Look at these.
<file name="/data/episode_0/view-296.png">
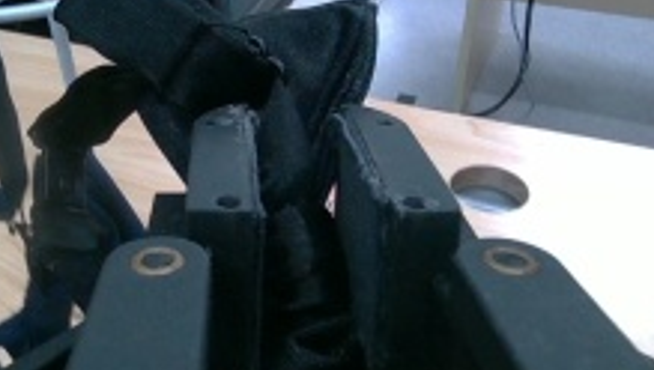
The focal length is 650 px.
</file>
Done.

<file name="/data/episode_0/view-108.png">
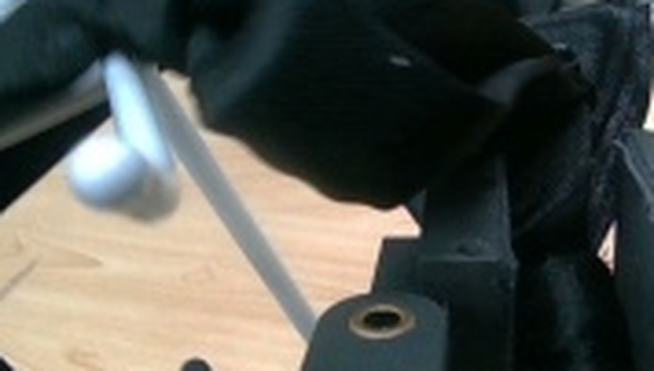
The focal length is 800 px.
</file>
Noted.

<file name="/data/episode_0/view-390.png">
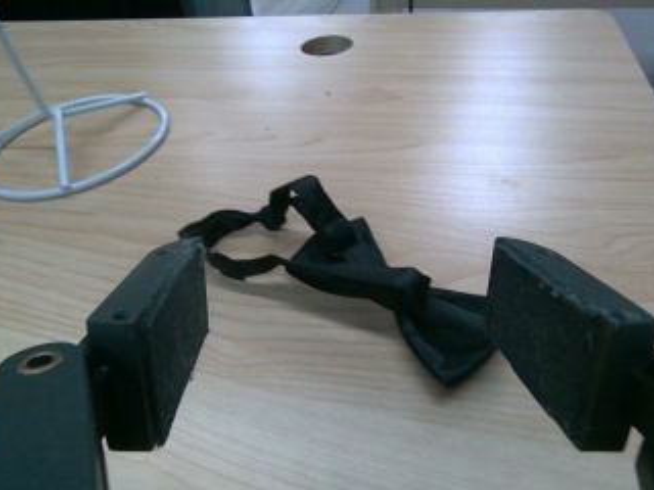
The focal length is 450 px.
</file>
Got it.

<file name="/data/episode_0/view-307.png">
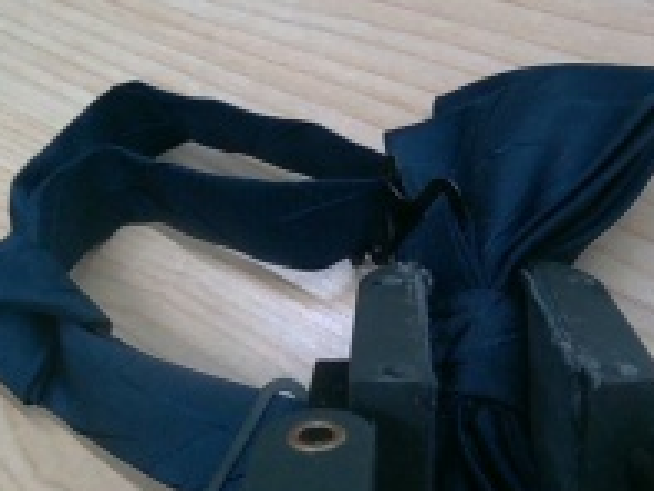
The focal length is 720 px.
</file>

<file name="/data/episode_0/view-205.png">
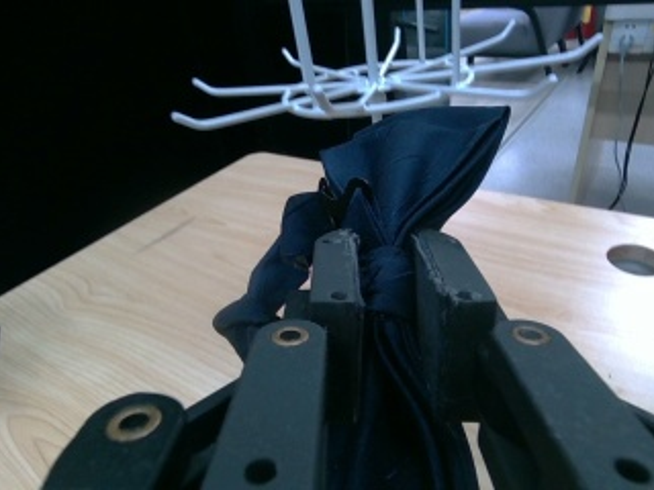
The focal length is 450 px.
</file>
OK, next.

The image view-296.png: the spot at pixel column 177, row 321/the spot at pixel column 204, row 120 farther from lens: The spot at pixel column 204, row 120
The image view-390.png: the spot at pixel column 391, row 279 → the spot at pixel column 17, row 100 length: 15.8 inches
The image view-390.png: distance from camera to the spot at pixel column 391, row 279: 7.1 inches
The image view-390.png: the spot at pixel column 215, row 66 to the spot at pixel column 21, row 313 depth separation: 7.6 inches
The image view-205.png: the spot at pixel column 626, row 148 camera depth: 51.1 inches
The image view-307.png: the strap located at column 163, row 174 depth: 4.9 inches
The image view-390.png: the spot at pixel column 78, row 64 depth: 17.4 inches
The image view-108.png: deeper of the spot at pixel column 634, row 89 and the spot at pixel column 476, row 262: The spot at pixel column 634, row 89
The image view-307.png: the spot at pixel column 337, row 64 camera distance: 6.2 inches
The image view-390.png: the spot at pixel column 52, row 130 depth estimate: 13.6 inches
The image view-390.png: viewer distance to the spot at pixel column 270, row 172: 11.0 inches
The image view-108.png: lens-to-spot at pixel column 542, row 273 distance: 3.7 inches
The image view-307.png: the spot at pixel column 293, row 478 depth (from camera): 2.5 inches
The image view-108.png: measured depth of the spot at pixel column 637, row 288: 3.3 inches
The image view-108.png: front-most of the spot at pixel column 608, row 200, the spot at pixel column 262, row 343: The spot at pixel column 608, row 200
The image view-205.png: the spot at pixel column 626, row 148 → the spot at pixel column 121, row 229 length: 55.3 inches
